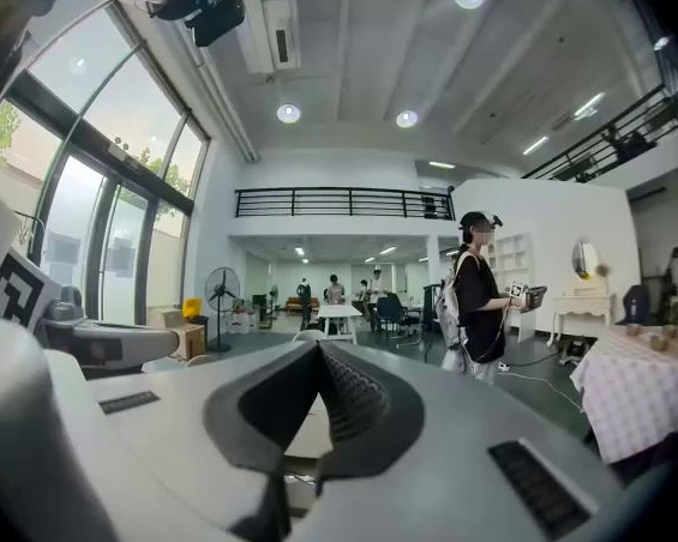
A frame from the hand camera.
Pixel (271, 270) is at a depth of 25.0 feet.
The z-distance from the camera to pixel (293, 110) is 9.6 feet.
In this image, the depth of pixel (190, 181) is roughly 8.9 feet.
In this photo, of pixel (157, 248) and pixel (450, 208), the one closer to the camera is pixel (157, 248).
The z-distance from the camera to pixel (168, 279) is 7.8 feet.
Pixel (315, 205) sits 14.0 feet from the camera.
